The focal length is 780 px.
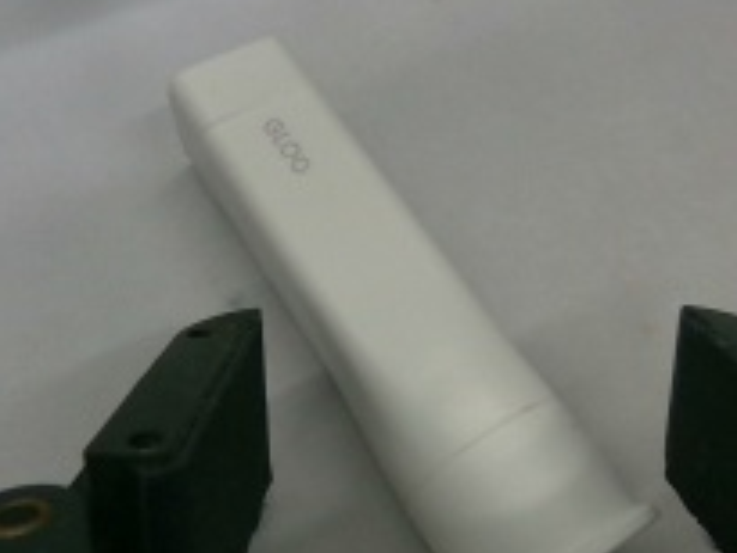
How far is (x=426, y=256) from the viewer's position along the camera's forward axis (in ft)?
0.342

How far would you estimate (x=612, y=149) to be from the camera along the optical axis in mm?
142

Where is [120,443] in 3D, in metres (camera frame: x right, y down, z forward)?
(-0.020, 0.014, 0.065)

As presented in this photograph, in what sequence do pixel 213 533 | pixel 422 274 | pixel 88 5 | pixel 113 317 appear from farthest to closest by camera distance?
1. pixel 88 5
2. pixel 113 317
3. pixel 422 274
4. pixel 213 533

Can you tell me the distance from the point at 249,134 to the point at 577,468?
65mm

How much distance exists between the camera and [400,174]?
5.41 inches

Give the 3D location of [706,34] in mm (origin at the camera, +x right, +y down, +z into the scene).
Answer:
(69, -49, 157)

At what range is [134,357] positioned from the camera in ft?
0.393

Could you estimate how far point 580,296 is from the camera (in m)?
0.127

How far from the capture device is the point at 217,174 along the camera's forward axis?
12.0 centimetres

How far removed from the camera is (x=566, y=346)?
12.3cm

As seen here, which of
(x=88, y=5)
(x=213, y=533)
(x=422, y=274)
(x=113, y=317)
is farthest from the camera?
(x=88, y=5)

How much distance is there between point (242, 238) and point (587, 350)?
0.193 feet

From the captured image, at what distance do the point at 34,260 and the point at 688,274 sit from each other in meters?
0.108

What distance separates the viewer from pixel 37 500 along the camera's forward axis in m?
0.062

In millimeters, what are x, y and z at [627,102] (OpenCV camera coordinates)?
(49, -33, 148)

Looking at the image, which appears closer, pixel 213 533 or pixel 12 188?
pixel 213 533

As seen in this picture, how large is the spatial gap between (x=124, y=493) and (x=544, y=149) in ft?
0.336

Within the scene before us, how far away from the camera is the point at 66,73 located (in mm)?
145

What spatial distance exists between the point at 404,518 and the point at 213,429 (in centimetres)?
4.7

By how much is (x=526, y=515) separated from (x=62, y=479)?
65mm

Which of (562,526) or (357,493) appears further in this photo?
(357,493)

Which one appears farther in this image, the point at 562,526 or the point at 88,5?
the point at 88,5
